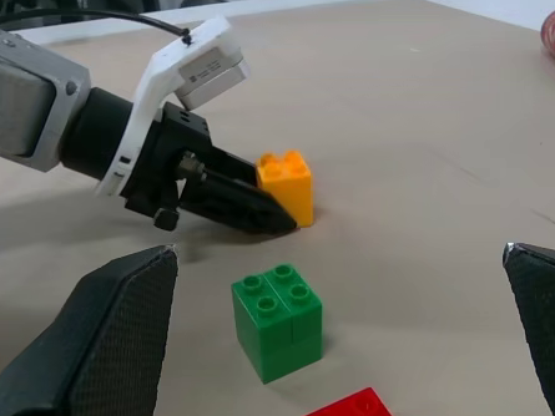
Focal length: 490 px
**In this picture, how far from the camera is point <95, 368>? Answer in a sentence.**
From the lens, point <95, 368> is about 64 mm away.

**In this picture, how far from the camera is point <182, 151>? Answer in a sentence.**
From the lens, point <182, 151> is about 276 mm away.

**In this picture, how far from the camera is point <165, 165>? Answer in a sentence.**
From the lens, point <165, 165> is about 274 mm away.

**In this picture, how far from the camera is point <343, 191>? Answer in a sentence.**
From the lens, point <343, 191> is about 353 mm away.

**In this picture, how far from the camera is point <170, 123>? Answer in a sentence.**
From the lens, point <170, 123> is about 270 mm away.

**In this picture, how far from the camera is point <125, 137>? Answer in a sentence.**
From the lens, point <125, 137> is about 255 mm away.

